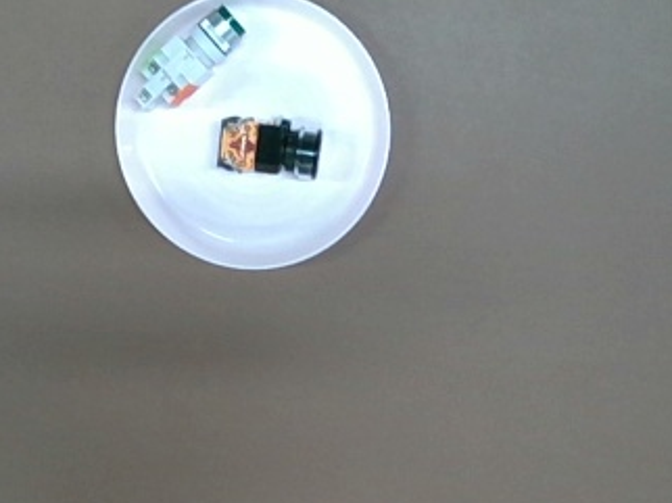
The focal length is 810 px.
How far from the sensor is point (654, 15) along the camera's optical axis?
1.804ft

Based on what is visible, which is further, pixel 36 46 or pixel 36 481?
pixel 36 481

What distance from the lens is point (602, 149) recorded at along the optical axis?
0.565 m

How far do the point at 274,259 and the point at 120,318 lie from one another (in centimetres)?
12.5

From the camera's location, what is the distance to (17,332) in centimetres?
58.5

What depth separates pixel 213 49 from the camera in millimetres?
521

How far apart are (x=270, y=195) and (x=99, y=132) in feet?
0.417

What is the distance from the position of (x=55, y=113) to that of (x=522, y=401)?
393 millimetres

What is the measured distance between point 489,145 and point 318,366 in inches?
7.77

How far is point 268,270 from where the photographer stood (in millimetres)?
578

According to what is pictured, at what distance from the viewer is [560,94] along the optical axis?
55.8cm

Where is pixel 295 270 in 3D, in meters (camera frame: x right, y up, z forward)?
(-0.030, -0.014, 0.578)

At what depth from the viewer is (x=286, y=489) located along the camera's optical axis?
0.609 meters

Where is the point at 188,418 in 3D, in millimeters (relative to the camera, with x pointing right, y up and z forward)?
(-111, -126, 597)

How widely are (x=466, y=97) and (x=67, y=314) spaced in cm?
32.3

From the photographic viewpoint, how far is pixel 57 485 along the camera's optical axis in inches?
23.88

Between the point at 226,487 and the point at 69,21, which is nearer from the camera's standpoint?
the point at 69,21

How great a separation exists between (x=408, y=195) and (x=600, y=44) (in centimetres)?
15.9

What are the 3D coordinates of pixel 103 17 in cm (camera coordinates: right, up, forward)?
(-15.8, 15.8, 54.6)

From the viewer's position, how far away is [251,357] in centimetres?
59.0

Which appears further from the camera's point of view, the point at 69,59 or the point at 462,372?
the point at 462,372
